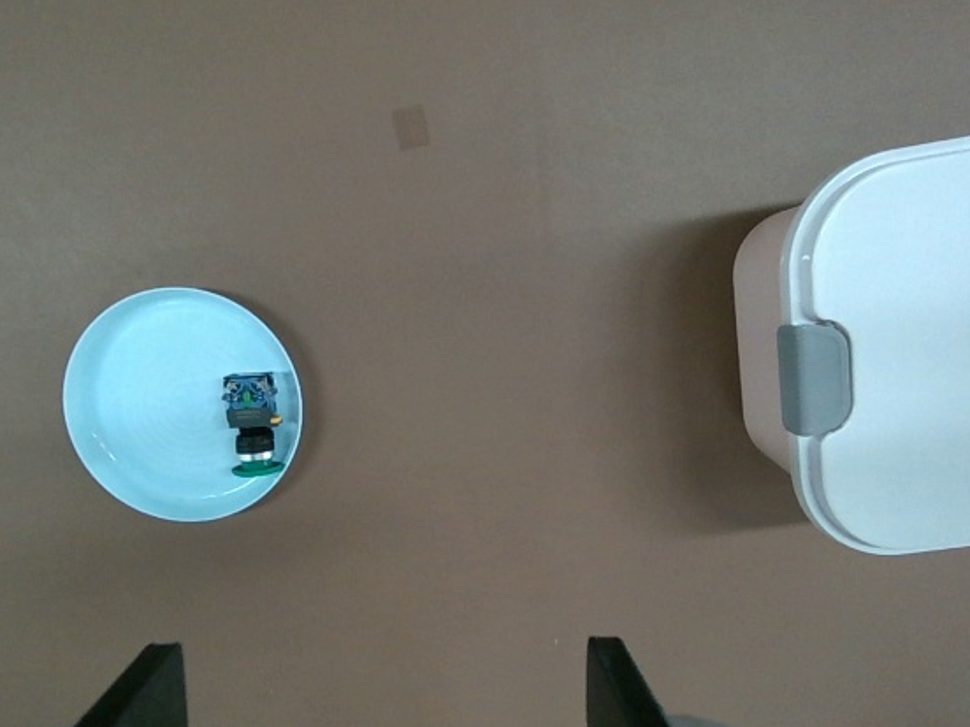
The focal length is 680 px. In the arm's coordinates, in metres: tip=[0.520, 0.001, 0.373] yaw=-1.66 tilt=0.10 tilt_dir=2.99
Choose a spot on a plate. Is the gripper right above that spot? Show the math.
Plate: pixel (152, 434)
Going straight down, the gripper lands at: (422, 382)
Error right in the image ≈ -0.218 m
Error up in the image ≈ -0.038 m
Image right, in the arm's axes = (cos(yaw), sin(yaw)) = (cos(-1.66), sin(-1.66)) = (-0.089, -0.996)
Image up, in the arm's axes = (-sin(yaw), cos(yaw)) = (0.996, -0.089)
Move = error right × image right + error up × image up = -0.218 × (-0.089, -0.996) + (-0.038) × (0.996, -0.089) = (-0.018, 0.221) m
Target = tip + move = (0.520, 0.001) + (-0.018, 0.221) = (0.502, 0.222) m
Distance to move = √((-0.018)² + 0.221²) = 0.222 m
Lined up (within 0.02 m)? 0.222 ≥ 0.02, so no
